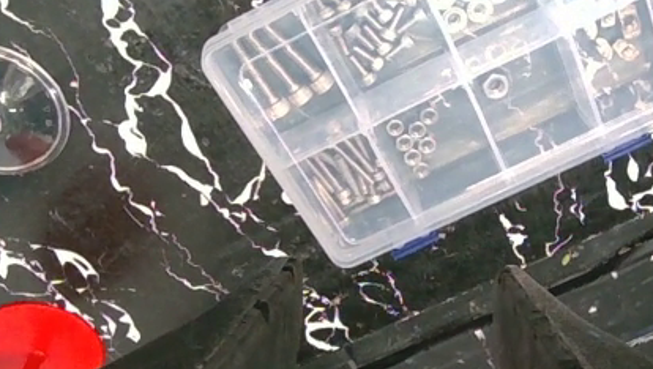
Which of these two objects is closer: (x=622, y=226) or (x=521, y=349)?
(x=521, y=349)

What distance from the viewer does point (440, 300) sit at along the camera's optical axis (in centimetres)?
42.9

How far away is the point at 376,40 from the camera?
303 mm

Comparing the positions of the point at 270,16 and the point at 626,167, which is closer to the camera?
the point at 270,16

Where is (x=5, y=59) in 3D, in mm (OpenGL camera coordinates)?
(-150, 59, -341)

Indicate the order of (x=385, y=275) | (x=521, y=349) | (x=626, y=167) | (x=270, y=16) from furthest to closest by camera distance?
(x=385, y=275) → (x=626, y=167) → (x=270, y=16) → (x=521, y=349)

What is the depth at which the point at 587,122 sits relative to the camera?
0.323 m

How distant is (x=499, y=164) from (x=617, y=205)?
11.2cm

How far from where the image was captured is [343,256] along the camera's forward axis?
1.159 feet

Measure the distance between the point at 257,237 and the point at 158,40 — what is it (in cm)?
12.4

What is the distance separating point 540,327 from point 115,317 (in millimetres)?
367

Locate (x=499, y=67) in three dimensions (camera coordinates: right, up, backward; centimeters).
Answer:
(8.1, 5.5, -31.2)

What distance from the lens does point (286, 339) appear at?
132mm

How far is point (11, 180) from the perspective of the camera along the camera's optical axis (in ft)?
1.233

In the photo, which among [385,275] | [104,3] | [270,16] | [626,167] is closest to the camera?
[270,16]

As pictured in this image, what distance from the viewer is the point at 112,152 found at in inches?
14.54

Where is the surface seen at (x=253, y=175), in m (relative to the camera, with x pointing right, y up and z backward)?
(-0.039, 0.005, -0.379)

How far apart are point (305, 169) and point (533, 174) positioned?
0.114 metres

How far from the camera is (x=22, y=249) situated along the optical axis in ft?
1.309

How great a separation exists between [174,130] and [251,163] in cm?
4.3

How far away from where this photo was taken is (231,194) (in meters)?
0.385

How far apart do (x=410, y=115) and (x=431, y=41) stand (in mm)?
37

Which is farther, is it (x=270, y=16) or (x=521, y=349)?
(x=270, y=16)
